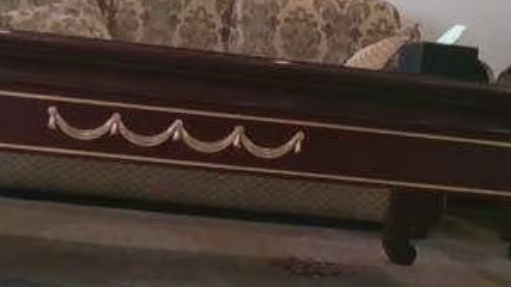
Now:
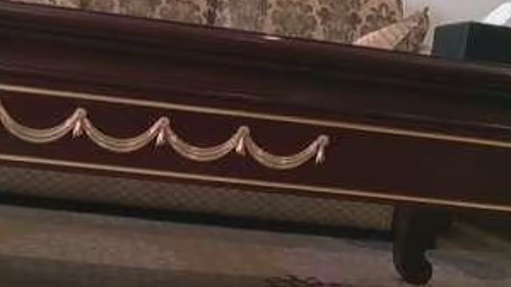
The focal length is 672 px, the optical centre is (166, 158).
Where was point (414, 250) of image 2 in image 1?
[401, 236]
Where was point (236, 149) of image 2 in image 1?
[234, 143]
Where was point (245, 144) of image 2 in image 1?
[240, 139]
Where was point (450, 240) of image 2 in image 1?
[441, 231]
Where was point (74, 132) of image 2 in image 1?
[111, 132]
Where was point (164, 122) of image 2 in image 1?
[179, 123]
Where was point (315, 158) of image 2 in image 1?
[294, 149]
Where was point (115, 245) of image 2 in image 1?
[141, 232]
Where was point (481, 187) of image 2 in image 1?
[425, 171]
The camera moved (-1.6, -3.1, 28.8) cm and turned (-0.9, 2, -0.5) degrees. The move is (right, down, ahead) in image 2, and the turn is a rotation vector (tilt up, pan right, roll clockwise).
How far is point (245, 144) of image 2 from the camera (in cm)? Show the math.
In image 1: (240, 139)
Lens distortion: small
With the camera's turn undone = (240, 139) rotated by (0.9, -2, 0.5) degrees = (217, 129)
Shift in x = 217 − 245 = -28 px
Pixels from centre = 217 − 166 = 51 px
Depth = (focal length × move right − pixels from centre × move ahead) ÷ shift = (672 × (-1.6) − 51 × 28.8) ÷ (-28) = (-1075.2 − 1468.8) ÷ (-28) = -2544 ÷ (-28) = 90.9 cm
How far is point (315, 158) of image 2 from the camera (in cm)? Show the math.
In image 1: (294, 149)
Lens distortion: small
With the camera's turn undone = (294, 149) rotated by (0.9, -2, 0.5) degrees = (270, 140)
Shift in x = 270 − 315 = -45 px
Pixels from centre = 270 − 166 = 104 px
Depth = (focal length × move right − pixels from centre × move ahead) ÷ shift = (672 × (-1.6) − 104 × 28.8) ÷ (-45) = (-1075.2 − 2995.2) ÷ (-45) = -4070.4 ÷ (-45) = 90.5 cm
